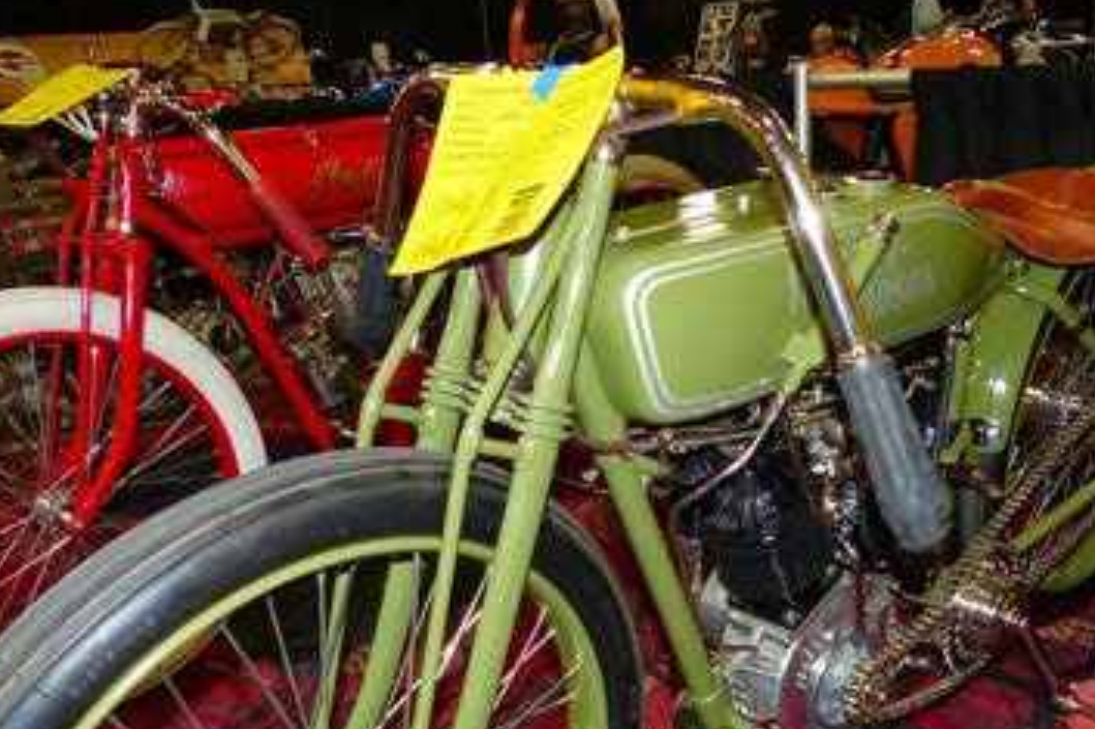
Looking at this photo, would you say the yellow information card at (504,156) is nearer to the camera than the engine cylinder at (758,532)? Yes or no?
yes
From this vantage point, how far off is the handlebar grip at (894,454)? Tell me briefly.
Roughly 1.58 meters.
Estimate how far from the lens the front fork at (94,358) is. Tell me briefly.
Around 2.50 meters.
